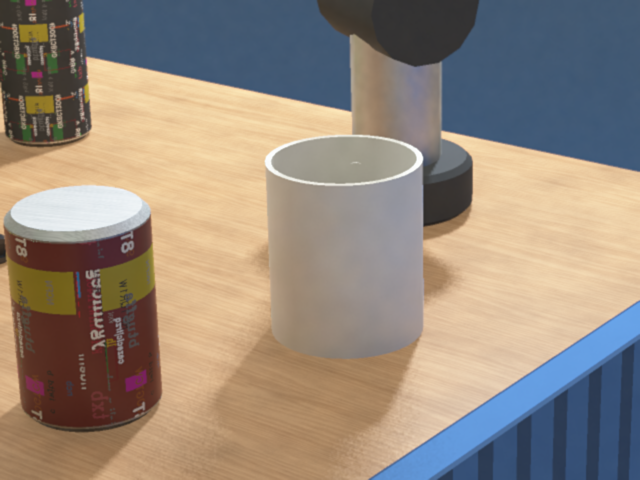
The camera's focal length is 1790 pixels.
The range from the camera to the can at pixel (84, 307) is 34.8 inches.
The mug at pixel (345, 245) lies at a distance from the surface at (286, 253) of about 1.5 inches.
The photo places the mug at pixel (345, 245) at a depth of 37.9 inches.
Comparing how far the surface at (286, 253) and the surface at (441, 186) are from the camera, the nearer is the surface at (286, 253).
Relative to the camera, the surface at (69, 479) sits at a depth of 34.1 inches.
By my estimate, the surface at (161, 245) is 45.4 inches from the camera.
When the surface at (549, 377) and the surface at (204, 209) are compared by camera distance, the farther is the surface at (204, 209).
The surface at (15, 107) appears at a camera distance of 52.7 inches.
